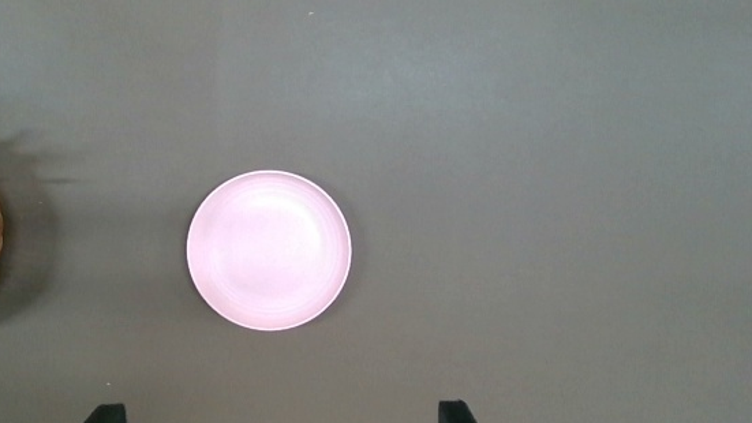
**The pink plate at 268,235 less wide than 8 cm? (yes/no)**
No

**Estimate how far from the lens the pink plate at 268,235 is. No need to be exact.**
Roughly 65 cm from the viewpoint.

